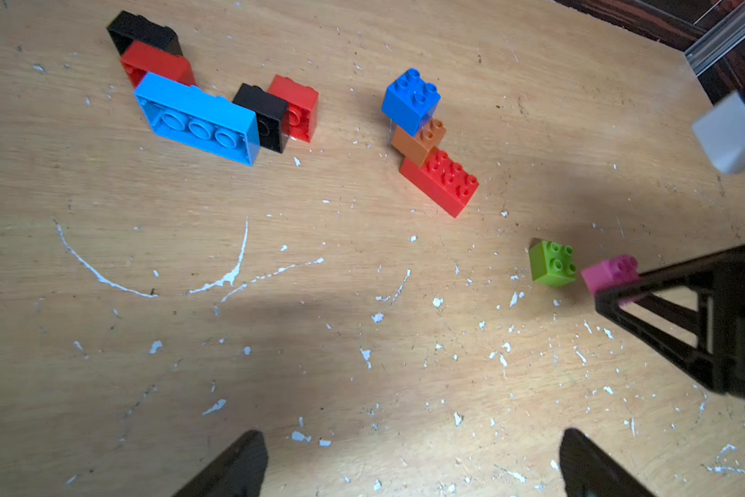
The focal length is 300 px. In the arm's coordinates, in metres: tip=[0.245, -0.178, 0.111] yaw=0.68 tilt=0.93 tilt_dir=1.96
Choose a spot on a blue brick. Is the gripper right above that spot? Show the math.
Blue brick: at (196, 118)
Going straight down, the gripper lands at: (345, 428)
Error right in the picture: about -0.115 m
Error up in the picture: about 0.174 m
Picture right, in the arm's axes = (cos(yaw), sin(yaw)) = (cos(0.68), sin(0.68)) = (0.778, 0.629)
Picture up, in the arm's axes = (-sin(yaw), cos(yaw)) = (-0.629, 0.778)
Move = error right * picture right + error up * picture up = -0.115 * (0.778, 0.629) + 0.174 * (-0.629, 0.778) = (-0.199, 0.063) m
New position = tip + move = (0.245, -0.178) + (-0.199, 0.063) = (0.046, -0.115) m
Length of the move = sqrt((-0.199)^2 + 0.063^2) = 0.209 m
Lined up (within 0.02 m)? 0.209 >= 0.02, so no
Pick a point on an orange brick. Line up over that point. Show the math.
Orange brick: at (417, 147)
Going straight down, the gripper lands at: (345, 428)
Error right in the picture: about 0.036 m
Error up in the picture: about 0.188 m
Picture right, in the arm's axes = (cos(yaw), sin(yaw)) = (cos(0.68), sin(0.68)) = (0.778, 0.629)
Picture up, in the arm's axes = (-sin(yaw), cos(yaw)) = (-0.629, 0.778)
Move = error right * picture right + error up * picture up = 0.036 * (0.778, 0.629) + 0.188 * (-0.629, 0.778) = (-0.090, 0.169) m
New position = tip + move = (0.245, -0.178) + (-0.090, 0.169) = (0.155, -0.009) m
Length of the move = sqrt((-0.090)^2 + 0.169^2) = 0.191 m
Lined up to begin with (within 0.02 m)? 0.191 >= 0.02, so no
